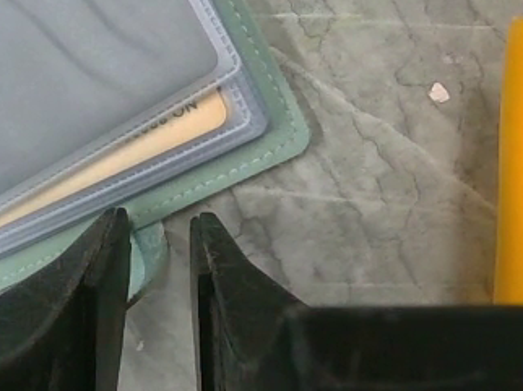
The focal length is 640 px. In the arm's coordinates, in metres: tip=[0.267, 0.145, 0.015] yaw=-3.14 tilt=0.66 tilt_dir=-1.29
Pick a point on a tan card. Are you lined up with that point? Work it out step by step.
Tan card: pixel (205, 116)
Spot straight below the gripper: (172, 212)
Error right in the picture ≈ 0.010 m
Error up in the picture ≈ 0.027 m
Picture right, in the arm's axes = (cos(yaw), sin(yaw)) = (cos(-3.14), sin(-3.14)) = (-1.000, -0.002)
Picture up, in the arm's axes = (-sin(yaw), cos(yaw)) = (0.002, -1.000)
Move = error right × picture right + error up × picture up = 0.010 × (-1.000, -0.002) + 0.027 × (0.002, -1.000) = (-0.010, -0.027) m
Target = tip + move = (0.267, 0.145) + (-0.010, -0.027) = (0.257, 0.118) m
Length of the move = √((-0.010)² + (-0.027)²) = 0.029 m
Lined up (within 0.02 m)? 0.029 ≥ 0.02, so no
